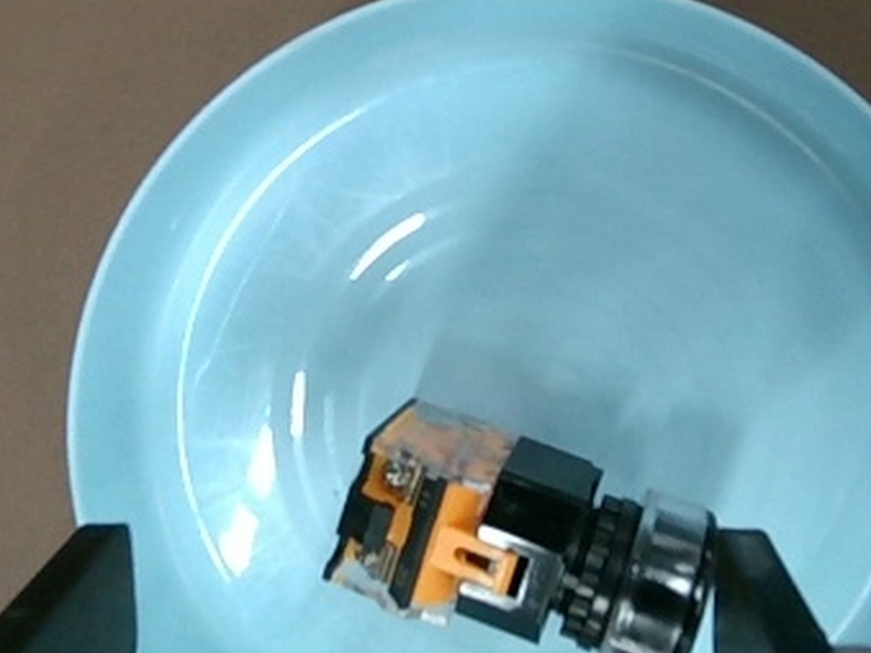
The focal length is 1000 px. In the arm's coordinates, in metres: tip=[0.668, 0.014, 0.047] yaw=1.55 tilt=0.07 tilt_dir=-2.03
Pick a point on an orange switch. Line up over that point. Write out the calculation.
Orange switch: at (507, 543)
Where the gripper would land: (434, 548)
Gap right in the picture ≈ 0.013 m
Gap up in the picture ≈ 0.001 m
Picture right, in the arm's axes = (cos(yaw), sin(yaw)) = (cos(1.55), sin(1.55)) = (0.021, 1.000)
Picture up, in the arm's axes = (-sin(yaw), cos(yaw)) = (-1.000, 0.021)
Move = gap right * picture right + gap up * picture up = 0.013 * (0.021, 1.000) + 0.001 * (-1.000, 0.021) = (-0.001, 0.013) m
New position = tip + move = (0.668, 0.014) + (-0.001, 0.013) = (0.667, 0.027) m
Length of the move = sqrt((-0.001)^2 + 0.013^2) = 0.013 m
Already lined up (within 0.02 m)? 0.013 < 0.02, so yes
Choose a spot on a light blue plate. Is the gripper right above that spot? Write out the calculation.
Light blue plate: at (545, 6)
Where the gripper would land: (434, 548)
Gap right in the picture ≈ 0.021 m
Gap up in the picture ≈ 0.098 m
Picture right, in the arm's axes = (cos(yaw), sin(yaw)) = (cos(1.55), sin(1.55)) = (0.021, 1.000)
Picture up, in the arm's axes = (-sin(yaw), cos(yaw)) = (-1.000, 0.021)
Move = gap right * picture right + gap up * picture up = 0.021 * (0.021, 1.000) + 0.098 * (-1.000, 0.021) = (-0.098, 0.023) m
New position = tip + move = (0.668, 0.014) + (-0.098, 0.023) = (0.570, 0.037) m
Length of the move = sqrt((-0.098)^2 + 0.023^2) = 0.101 m
Lined up (within 0.02 m)? 0.101 >= 0.02, so no
